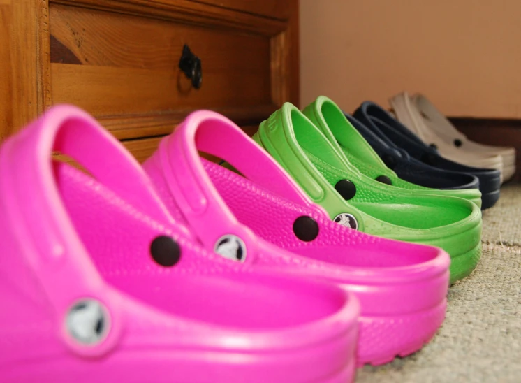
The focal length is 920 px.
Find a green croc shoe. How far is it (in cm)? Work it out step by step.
Pixel: (371, 193)
Edge pixels: (260, 130), (480, 256)
Size in pixels = √((480 - 260)² + (256 - 130)²) = 254 px
Physical size ≈ 18.5 cm
Depth = focal length × physical size / size in pixels = 920 × 18.5 / 254 = 67.0 cm
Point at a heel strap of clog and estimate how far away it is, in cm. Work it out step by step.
Pixel: (200, 183)
Edge pixels: (177, 128), (255, 251)
Size in pixels = √((255 - 177)² + (251 - 128)²) = 146 px
Physical size ≈ 8.5 cm
Depth = focal length × physical size / size in pixels = 920 × 8.5 / 146 = 53.6 cm
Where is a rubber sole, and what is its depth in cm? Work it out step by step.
Pixel: (397, 335)
Edge pixels: (358, 350), (444, 315)
Size in pixels = √((444 - 358)² + (350 - 315)²) = 93 px
Physical size ≈ 5.2 cm
Depth = focal length × physical size / size in pixels = 920 × 5.2 / 93 = 51.4 cm
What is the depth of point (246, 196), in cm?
59.5
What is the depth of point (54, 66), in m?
0.733
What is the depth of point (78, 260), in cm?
43.9
